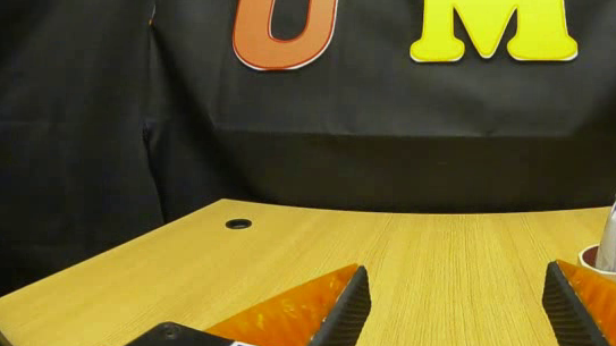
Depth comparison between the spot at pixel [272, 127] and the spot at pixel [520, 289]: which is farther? The spot at pixel [272, 127]
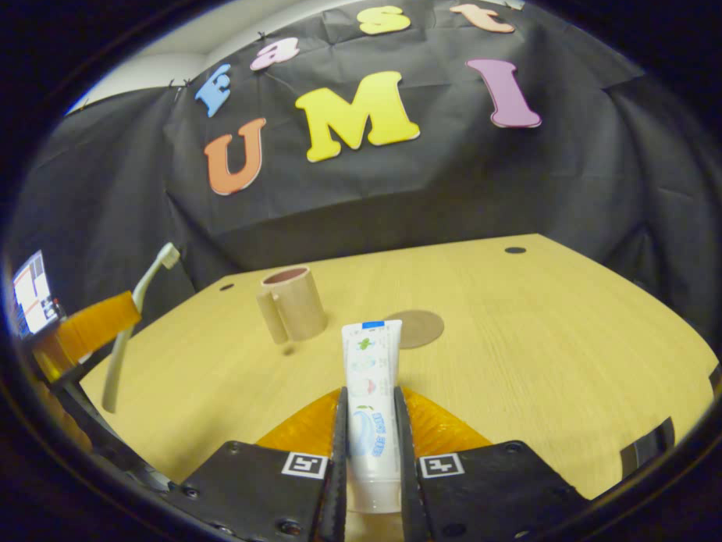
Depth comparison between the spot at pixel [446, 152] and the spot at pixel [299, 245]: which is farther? The spot at pixel [299, 245]
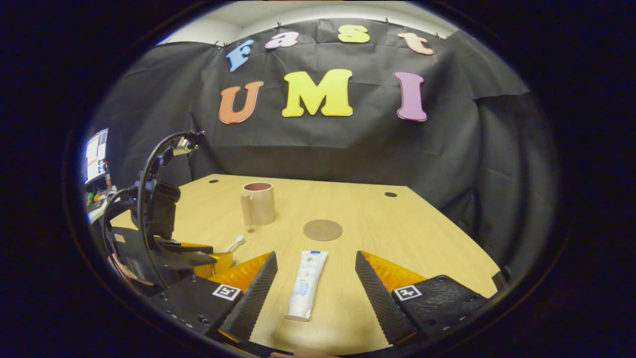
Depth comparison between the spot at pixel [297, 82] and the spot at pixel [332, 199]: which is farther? The spot at pixel [297, 82]
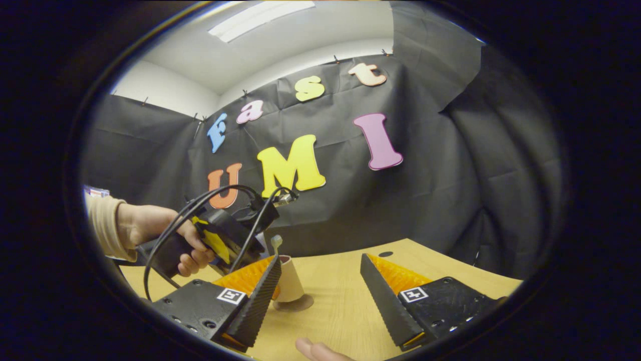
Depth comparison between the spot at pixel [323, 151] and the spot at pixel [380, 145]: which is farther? The spot at pixel [323, 151]
